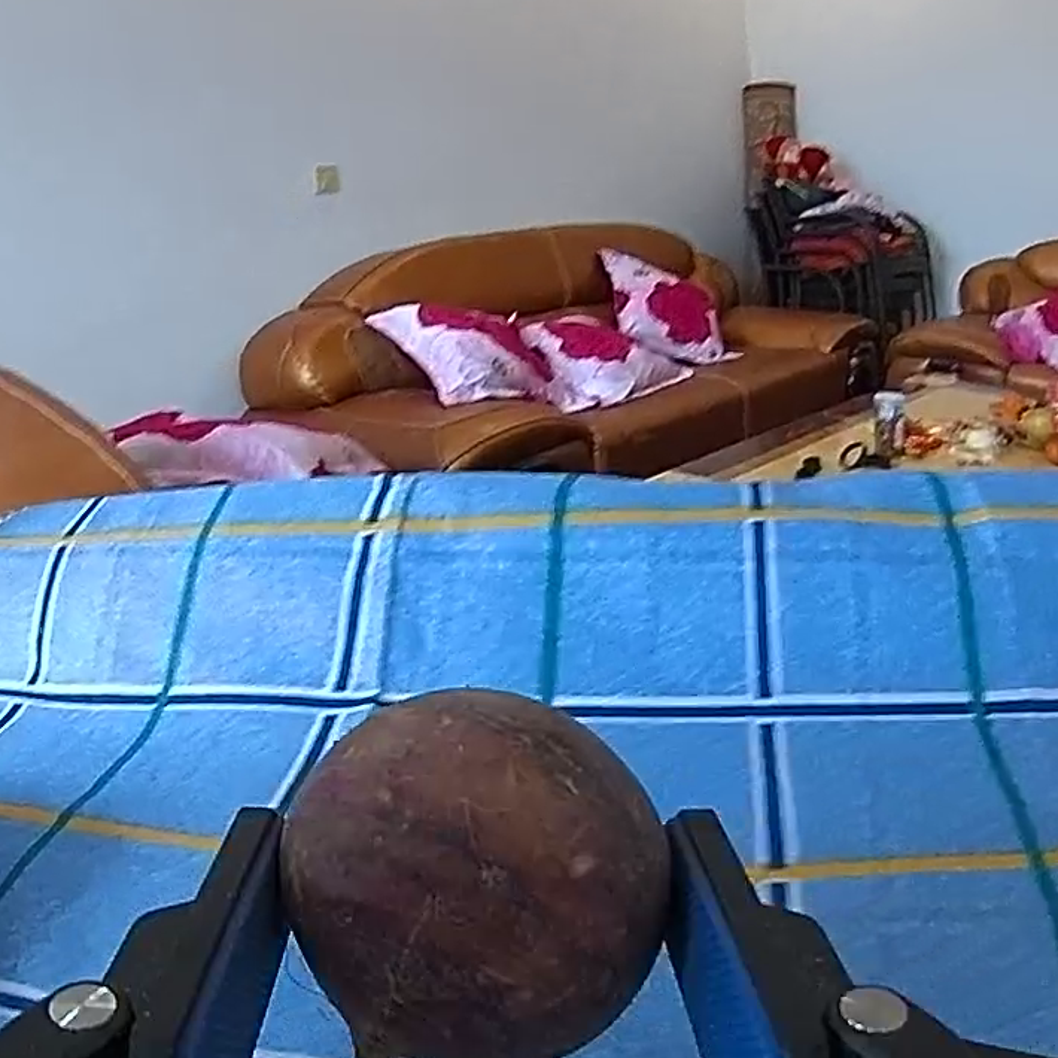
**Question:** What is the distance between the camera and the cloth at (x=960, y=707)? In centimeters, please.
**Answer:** 28.5

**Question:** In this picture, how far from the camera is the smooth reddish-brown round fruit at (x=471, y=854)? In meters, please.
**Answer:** 0.095

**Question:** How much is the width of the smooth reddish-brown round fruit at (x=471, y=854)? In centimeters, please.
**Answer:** 4.4

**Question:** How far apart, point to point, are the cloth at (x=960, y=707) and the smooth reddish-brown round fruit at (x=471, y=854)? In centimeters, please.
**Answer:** 25.6

